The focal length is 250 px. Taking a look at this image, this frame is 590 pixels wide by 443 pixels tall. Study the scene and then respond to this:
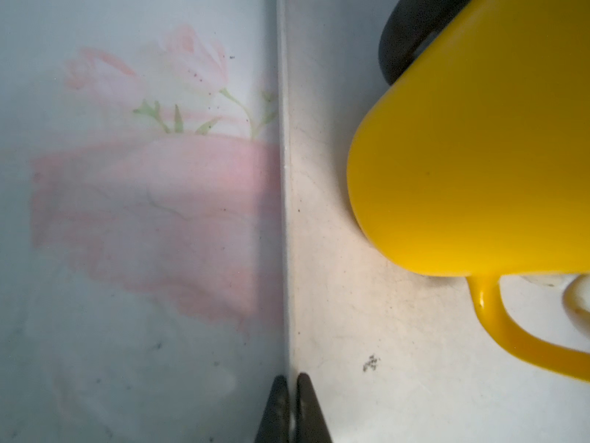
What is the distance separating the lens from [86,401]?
2.98 inches

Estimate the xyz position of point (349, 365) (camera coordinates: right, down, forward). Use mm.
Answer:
(23, 57, 101)

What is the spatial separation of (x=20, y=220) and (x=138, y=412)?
72 millimetres

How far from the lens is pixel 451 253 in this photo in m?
0.081

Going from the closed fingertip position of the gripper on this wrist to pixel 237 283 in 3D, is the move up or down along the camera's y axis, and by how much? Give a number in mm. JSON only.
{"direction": "up", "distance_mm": 35}

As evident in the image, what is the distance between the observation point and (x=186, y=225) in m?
0.097

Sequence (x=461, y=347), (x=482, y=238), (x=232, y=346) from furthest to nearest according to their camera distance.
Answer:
(x=461, y=347), (x=232, y=346), (x=482, y=238)

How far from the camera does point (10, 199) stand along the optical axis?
82 millimetres

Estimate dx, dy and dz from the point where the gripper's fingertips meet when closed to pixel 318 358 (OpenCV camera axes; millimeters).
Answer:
(12, -6, 8)

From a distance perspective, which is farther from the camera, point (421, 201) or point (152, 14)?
point (152, 14)

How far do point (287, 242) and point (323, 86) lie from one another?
0.075 metres

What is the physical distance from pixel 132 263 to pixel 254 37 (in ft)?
0.359

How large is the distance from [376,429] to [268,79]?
15.3cm

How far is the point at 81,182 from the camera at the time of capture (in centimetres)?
8.9

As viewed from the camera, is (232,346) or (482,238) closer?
(482,238)

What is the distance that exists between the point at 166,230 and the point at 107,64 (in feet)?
0.216

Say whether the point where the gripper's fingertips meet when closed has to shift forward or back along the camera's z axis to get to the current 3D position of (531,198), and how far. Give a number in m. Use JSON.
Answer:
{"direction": "back", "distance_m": 0.032}

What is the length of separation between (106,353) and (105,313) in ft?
0.041

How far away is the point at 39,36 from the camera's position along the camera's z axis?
9.6cm

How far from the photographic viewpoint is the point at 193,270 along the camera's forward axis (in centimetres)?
9.4

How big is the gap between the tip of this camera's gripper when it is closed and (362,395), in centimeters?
3.4

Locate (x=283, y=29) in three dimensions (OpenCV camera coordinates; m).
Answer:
(-0.006, -0.086, 0.128)

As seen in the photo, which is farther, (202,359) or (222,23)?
(222,23)

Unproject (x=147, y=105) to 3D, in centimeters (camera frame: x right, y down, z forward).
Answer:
(-6.0, -4.3, 10.3)

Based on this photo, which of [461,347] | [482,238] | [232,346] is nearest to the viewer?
[482,238]

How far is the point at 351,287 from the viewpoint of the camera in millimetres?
108

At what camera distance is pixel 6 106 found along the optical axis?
87 millimetres
